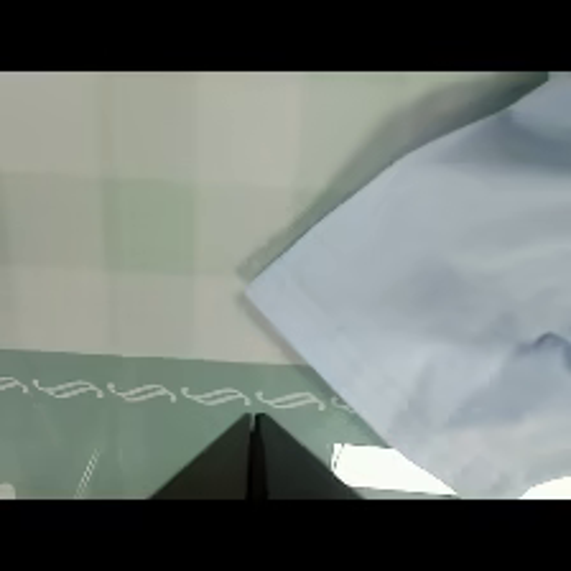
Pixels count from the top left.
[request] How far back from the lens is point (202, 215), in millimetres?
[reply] The camera is 267 mm from point (202, 215).
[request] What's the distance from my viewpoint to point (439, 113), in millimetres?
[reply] That's 248 mm.
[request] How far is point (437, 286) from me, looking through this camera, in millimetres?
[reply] It's roughly 278 mm from the lens.
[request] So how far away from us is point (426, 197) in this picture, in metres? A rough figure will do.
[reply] Roughly 0.26 m from the viewpoint.
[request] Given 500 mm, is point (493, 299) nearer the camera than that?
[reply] yes
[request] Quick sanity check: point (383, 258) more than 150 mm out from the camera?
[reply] yes
